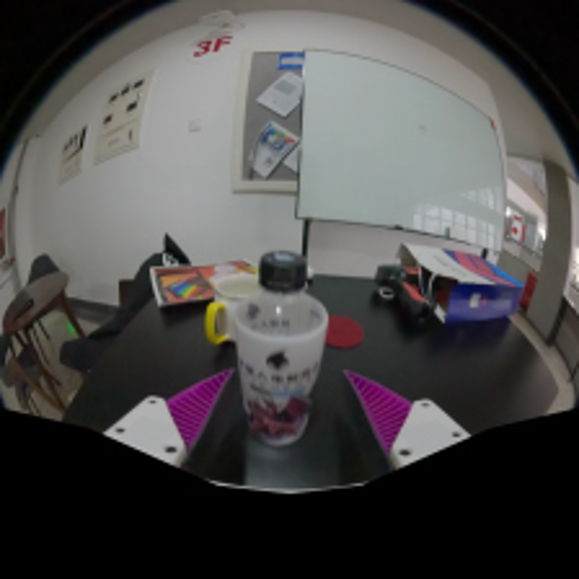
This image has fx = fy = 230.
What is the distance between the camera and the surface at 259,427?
179 mm
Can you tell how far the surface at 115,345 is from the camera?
291 mm
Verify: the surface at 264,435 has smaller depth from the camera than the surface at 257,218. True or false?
true
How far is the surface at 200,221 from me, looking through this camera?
1262 mm
